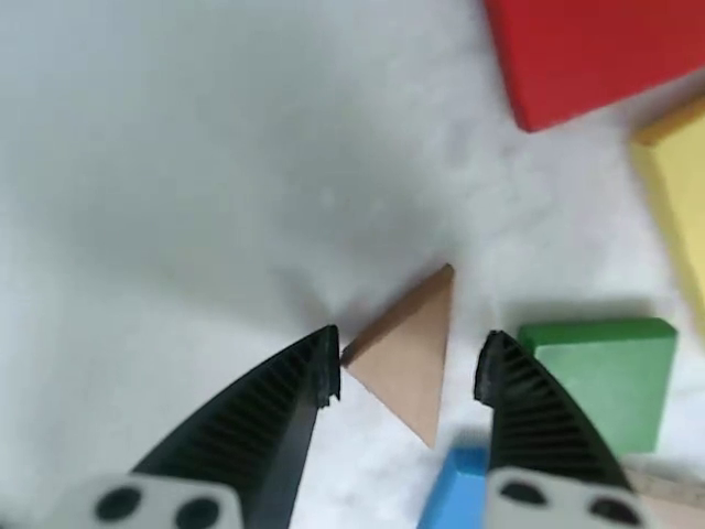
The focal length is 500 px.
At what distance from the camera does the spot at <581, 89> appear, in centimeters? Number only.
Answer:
9.6
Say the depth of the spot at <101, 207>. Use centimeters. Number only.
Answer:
11.0
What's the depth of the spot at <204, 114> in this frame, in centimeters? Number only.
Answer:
10.3
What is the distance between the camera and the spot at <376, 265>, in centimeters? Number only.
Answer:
11.8
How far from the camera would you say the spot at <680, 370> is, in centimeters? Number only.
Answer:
13.5
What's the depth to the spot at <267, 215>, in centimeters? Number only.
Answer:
11.2
